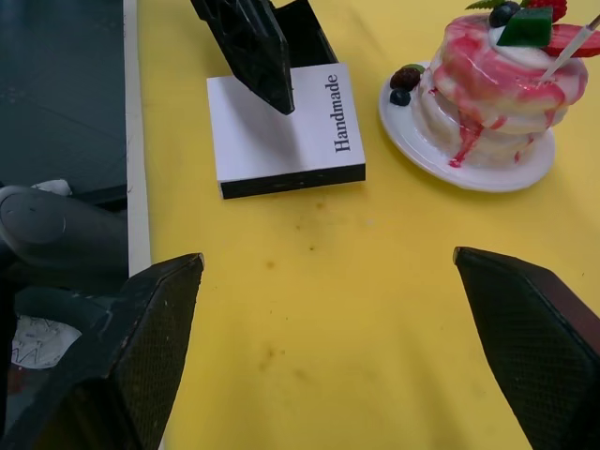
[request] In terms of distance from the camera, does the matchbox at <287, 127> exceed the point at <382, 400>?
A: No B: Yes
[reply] B
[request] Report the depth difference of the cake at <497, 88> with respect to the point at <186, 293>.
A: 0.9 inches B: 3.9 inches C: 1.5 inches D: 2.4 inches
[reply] B
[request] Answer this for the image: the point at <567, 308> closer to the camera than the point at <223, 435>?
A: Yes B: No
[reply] A
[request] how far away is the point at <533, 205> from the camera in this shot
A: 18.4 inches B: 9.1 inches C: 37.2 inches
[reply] B
